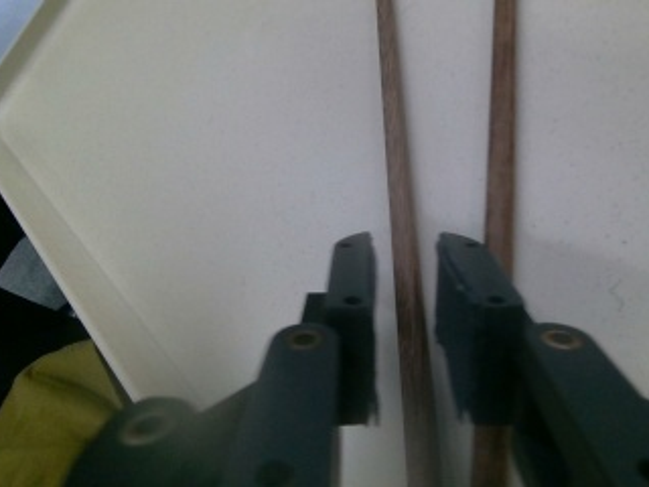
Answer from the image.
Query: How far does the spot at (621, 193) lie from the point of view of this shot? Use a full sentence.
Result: The camera sees the spot at (621, 193) at a depth of 9.4 cm.
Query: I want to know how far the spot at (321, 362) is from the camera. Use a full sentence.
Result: The z-distance from the camera to the spot at (321, 362) is 6.5 cm.
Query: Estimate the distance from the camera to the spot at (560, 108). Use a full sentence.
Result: The picture puts the spot at (560, 108) at a depth of 10.8 cm.
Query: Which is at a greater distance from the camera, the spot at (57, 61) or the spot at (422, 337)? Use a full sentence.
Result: In terms of distance to the camera, between the spot at (57, 61) and the spot at (422, 337) the larger belongs to the spot at (57, 61).
